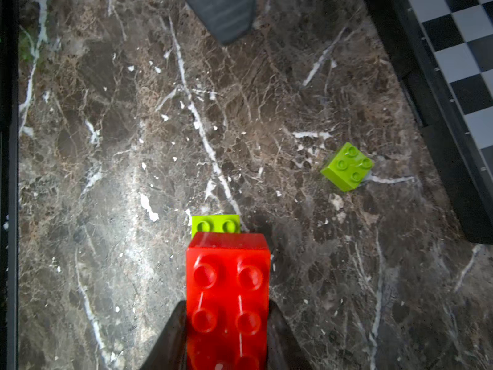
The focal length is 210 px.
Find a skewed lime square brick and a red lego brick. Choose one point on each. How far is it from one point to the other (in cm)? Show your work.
Skewed lime square brick: at (348, 167), depth ≈ 19.6 cm
Red lego brick: at (227, 260), depth ≈ 7.6 cm
Gap across the image ≈ 12.5 cm
Depth gap = 19.6 - 7.6 = 12.0 cm
Straight-line distance = √(gap across the image² + depth gap²) = √(12.5² + 12.0²) = 17.3 cm
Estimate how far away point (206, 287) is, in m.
0.074
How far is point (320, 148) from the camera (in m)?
0.220
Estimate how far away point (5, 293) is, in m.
0.211
